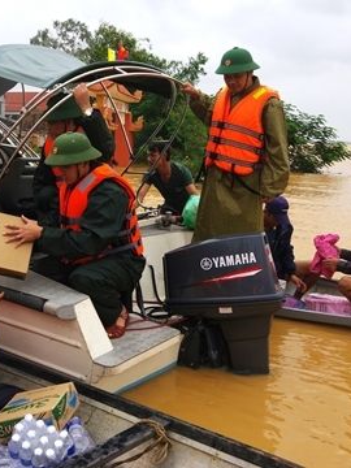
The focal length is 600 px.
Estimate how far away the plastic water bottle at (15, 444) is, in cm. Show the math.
Edges: (15, 433), (13, 458)
True span ≈ 10.7 cm
Span in the image = sqrt((15 - 13)^2 + (458 - 433)^2) = 25 px
Distance from the camera = focal length * true span / span in the image = 600 * 10.7 / 25 = 256.8 cm
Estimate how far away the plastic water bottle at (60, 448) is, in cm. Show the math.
Edges: (58, 439), (62, 460)
True span ≈ 9.0 cm
Span in the image = sqrt((62 - 58)^2 + (460 - 439)^2) = 21 px
Distance from the camera = focal length * true span / span in the image = 600 * 9.0 / 21 = 257.1 cm
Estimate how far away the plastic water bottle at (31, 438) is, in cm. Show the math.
Edges: (32, 429), (32, 448)
True span ≈ 8.0 cm
Span in the image = 448 - 429 = 19 px
Distance from the camera = focal length * true span / span in the image = 600 * 8.0 / 19 = 252.6 cm
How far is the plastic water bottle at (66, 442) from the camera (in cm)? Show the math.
Edges: (64, 429), (69, 456)
True span ≈ 12.1 cm
Span in the image = sqrt((69 - 64)^2 + (456 - 429)^2) = 27 px
Distance from the camera = focal length * true span / span in the image = 600 * 12.1 / 27 = 268.9 cm
